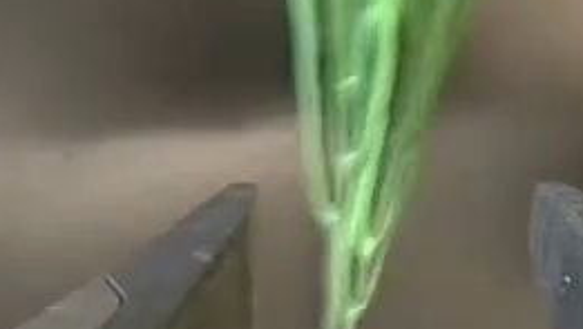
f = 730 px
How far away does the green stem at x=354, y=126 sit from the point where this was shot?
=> approx. 6.8 inches
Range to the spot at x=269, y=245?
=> approx. 7.5 inches
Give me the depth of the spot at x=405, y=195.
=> approx. 7.3 inches
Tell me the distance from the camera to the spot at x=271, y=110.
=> approx. 7.0 inches
